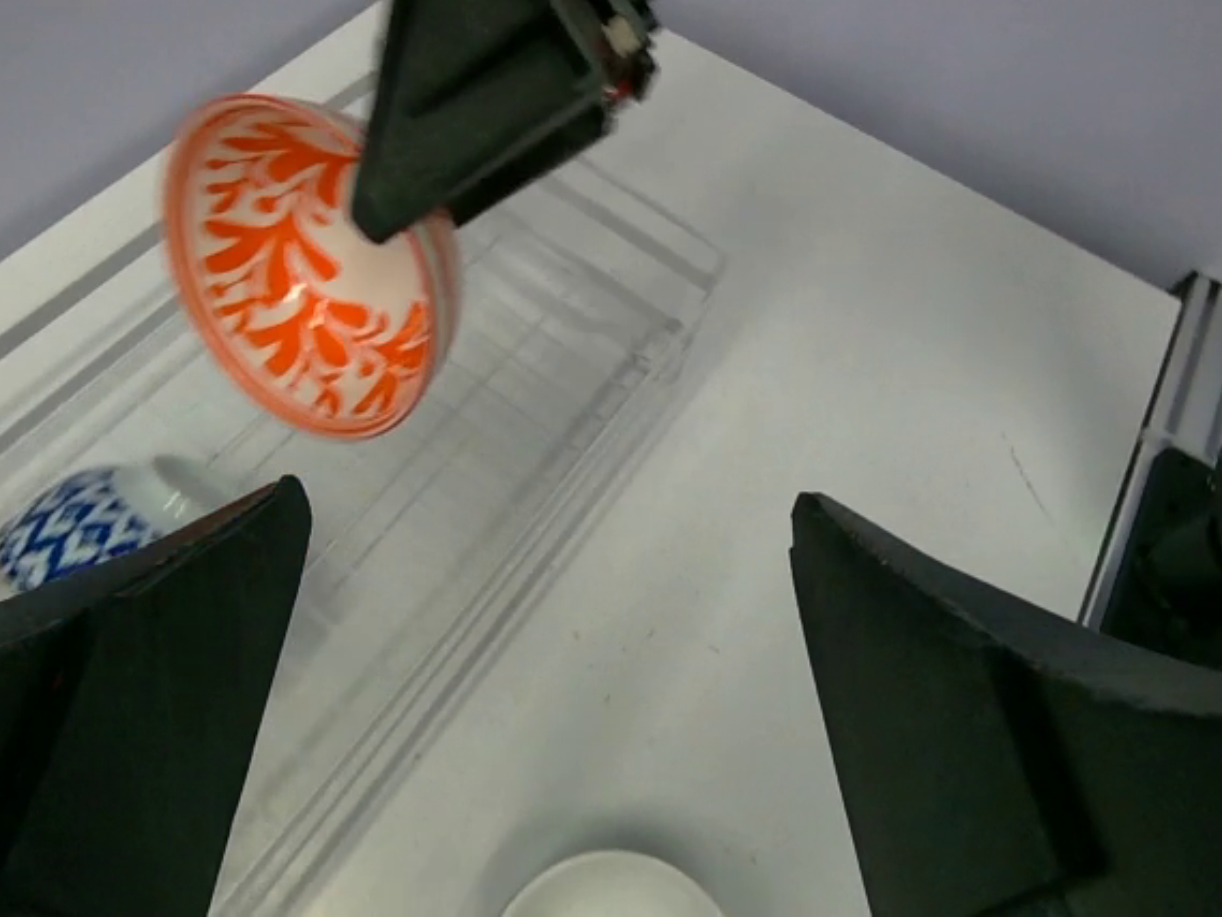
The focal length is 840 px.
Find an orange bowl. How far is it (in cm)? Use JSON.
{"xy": [329, 325], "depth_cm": 29.4}
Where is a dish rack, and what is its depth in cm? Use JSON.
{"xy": [447, 518], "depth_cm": 50.0}
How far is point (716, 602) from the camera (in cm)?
49.4
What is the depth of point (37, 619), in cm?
8.4
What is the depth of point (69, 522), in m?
0.335
